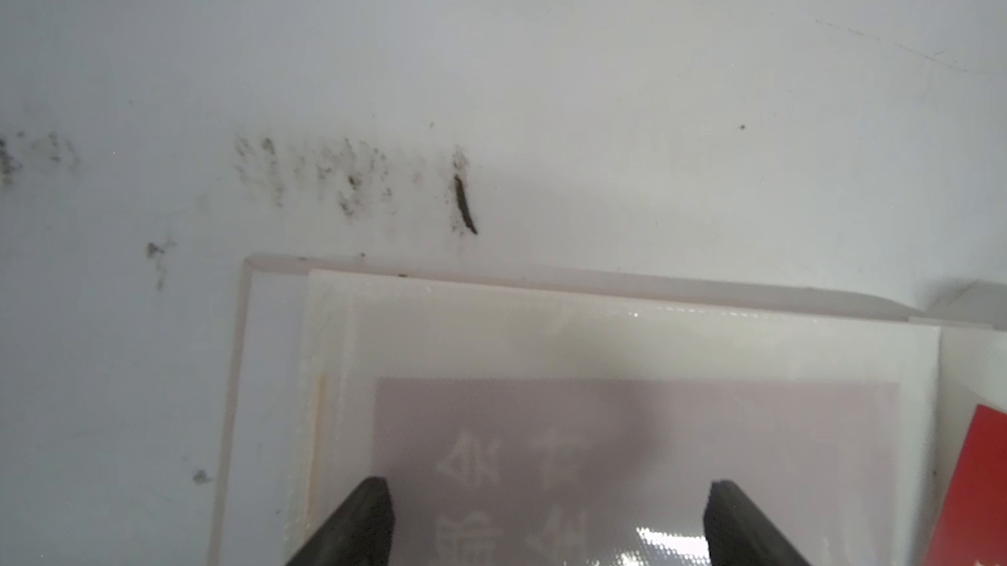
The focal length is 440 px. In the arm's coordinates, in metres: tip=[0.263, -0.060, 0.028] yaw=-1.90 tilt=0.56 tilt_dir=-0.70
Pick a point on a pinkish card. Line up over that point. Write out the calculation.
Pinkish card: pixel (632, 455)
Where the gripper would land: (546, 477)
Error right in the image ≈ 0.022 m
Error up in the image ≈ 0.003 m
Image right, in the arm's axes = (cos(yaw), sin(yaw)) = (cos(-1.90), sin(-1.90)) = (-0.323, -0.946)
Image up, in the arm's axes = (-sin(yaw), cos(yaw)) = (0.946, -0.323)
Move = error right * image right + error up * image up = 0.022 * (-0.323, -0.946) + 0.003 * (0.946, -0.323) = (-0.004, -0.022) m
Target = tip + move = (0.263, -0.060) + (-0.004, -0.022) = (0.259, -0.082) m
Length of the move = sqrt((-0.004)^2 + (-0.022)^2) = 0.022 m
Lined up already (within 0.02 m)? 0.022 >= 0.02, so no
